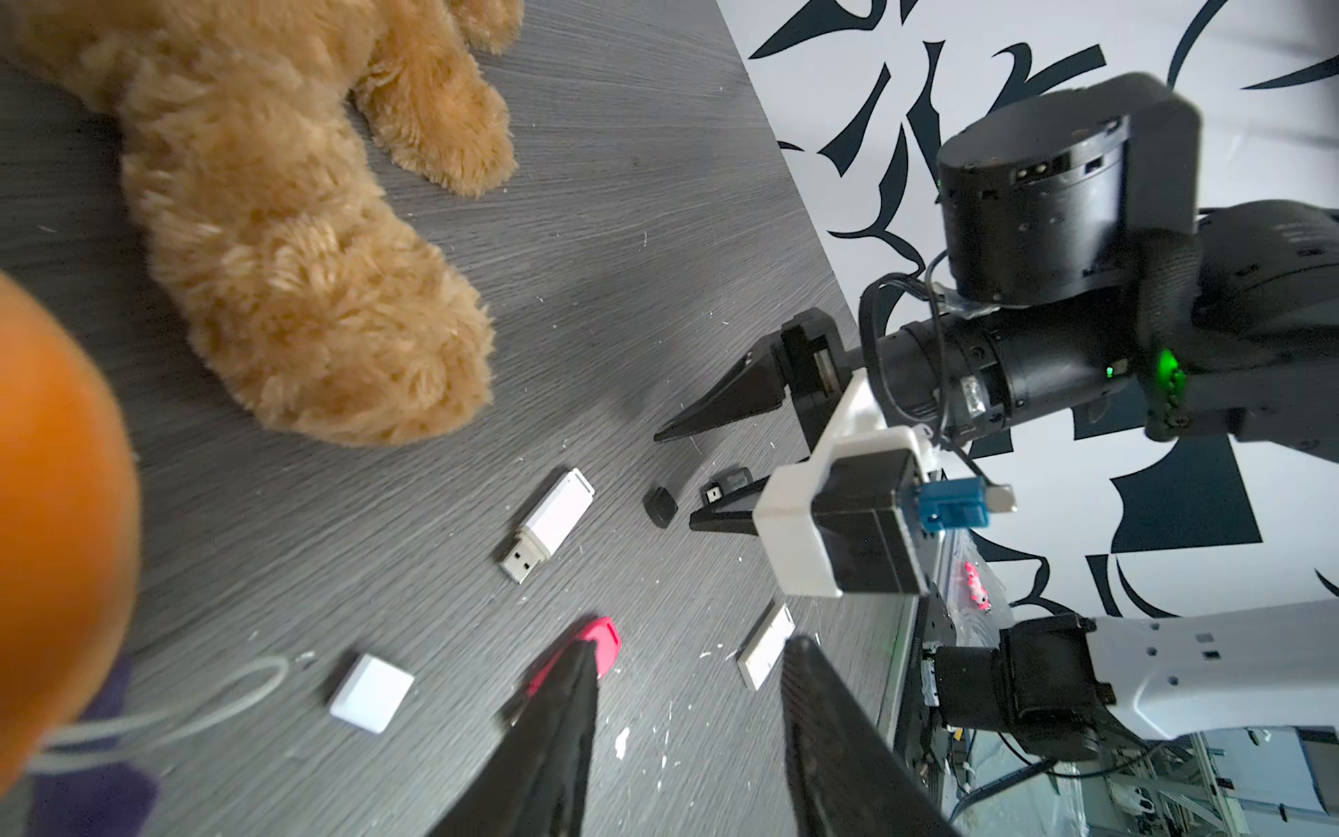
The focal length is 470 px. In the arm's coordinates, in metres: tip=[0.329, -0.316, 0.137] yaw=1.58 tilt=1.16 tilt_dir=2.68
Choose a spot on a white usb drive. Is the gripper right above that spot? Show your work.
White usb drive: pixel (565, 503)
Where the gripper would land: (444, 668)
Error right in the picture: about 0.037 m
Error up in the picture: about 0.063 m
Picture right, in the arm's axes = (cos(yaw), sin(yaw)) = (cos(1.58), sin(1.58)) = (-0.009, 1.000)
Picture up, in the arm's axes = (-sin(yaw), cos(yaw)) = (-1.000, -0.009)
Move = error right * picture right + error up * picture up = 0.037 * (-0.009, 1.000) + 0.063 * (-1.000, -0.009) = (-0.063, 0.036) m
Goal = tip + move = (0.329, -0.316) + (-0.063, 0.036) = (0.266, -0.280) m
Length of the move = sqrt((-0.063)^2 + 0.036^2) = 0.073 m
Lined up (within 0.02 m)? 0.073 >= 0.02, so no
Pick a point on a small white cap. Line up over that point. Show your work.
Small white cap: pixel (369, 695)
Where the gripper would land: (444, 668)
Error right in the picture: about -0.024 m
Error up in the picture: about -0.007 m
Picture right, in the arm's axes = (cos(yaw), sin(yaw)) = (cos(1.58), sin(1.58)) = (-0.009, 1.000)
Picture up, in the arm's axes = (-sin(yaw), cos(yaw)) = (-1.000, -0.009)
Move = error right * picture right + error up * picture up = -0.024 * (-0.009, 1.000) + (-0.007) * (-1.000, -0.009) = (0.007, -0.024) m
Goal = tip + move = (0.329, -0.316) + (0.007, -0.024) = (0.336, -0.340) m
Length of the move = sqrt(0.007^2 + (-0.024)^2) = 0.025 m
Lined up to begin with (within 0.02 m)? 0.025 >= 0.02, so no
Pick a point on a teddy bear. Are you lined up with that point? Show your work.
Teddy bear: pixel (341, 329)
Where the gripper would land: (444, 668)
Error right in the picture: about -0.069 m
Error up in the picture: about 0.069 m
Picture right, in the arm's axes = (cos(yaw), sin(yaw)) = (cos(1.58), sin(1.58)) = (-0.009, 1.000)
Picture up, in the arm's axes = (-sin(yaw), cos(yaw)) = (-1.000, -0.009)
Move = error right * picture right + error up * picture up = -0.069 * (-0.009, 1.000) + 0.069 * (-1.000, -0.009) = (-0.068, -0.070) m
Goal = tip + move = (0.329, -0.316) + (-0.068, -0.070) = (0.261, -0.386) m
Length of the move = sqrt((-0.068)^2 + (-0.070)^2) = 0.098 m
Lined up (within 0.02 m)? 0.098 >= 0.02, so no
